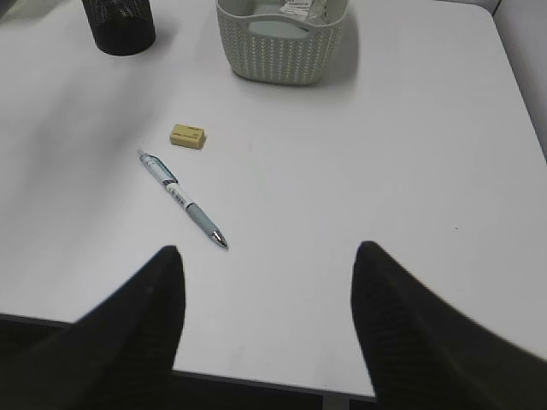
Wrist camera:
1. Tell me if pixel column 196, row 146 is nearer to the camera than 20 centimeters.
no
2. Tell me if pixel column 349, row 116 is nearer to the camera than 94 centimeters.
yes
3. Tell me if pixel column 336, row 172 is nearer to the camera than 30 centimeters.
no
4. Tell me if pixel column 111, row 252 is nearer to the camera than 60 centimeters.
yes
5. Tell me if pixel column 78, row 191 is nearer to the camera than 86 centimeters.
yes
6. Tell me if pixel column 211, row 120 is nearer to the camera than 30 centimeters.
no
